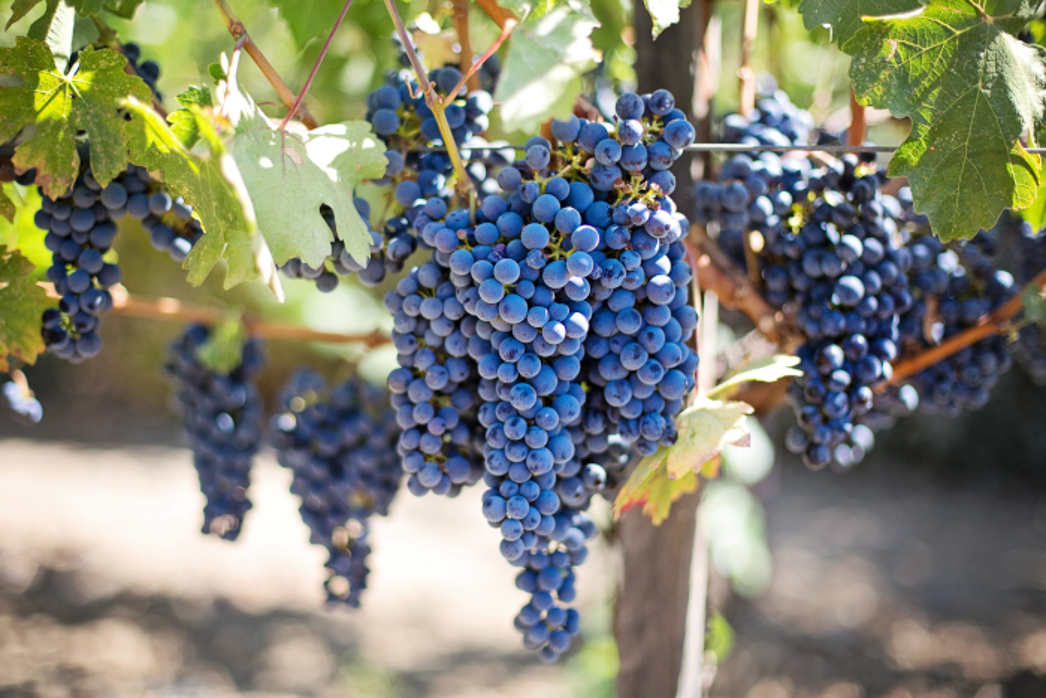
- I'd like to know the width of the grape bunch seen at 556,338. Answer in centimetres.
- 13.5 cm
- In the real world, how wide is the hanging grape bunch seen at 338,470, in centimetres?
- 7.2 cm
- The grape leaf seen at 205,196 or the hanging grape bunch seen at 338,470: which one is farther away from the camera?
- The hanging grape bunch
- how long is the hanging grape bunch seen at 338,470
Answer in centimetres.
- 14.6 cm
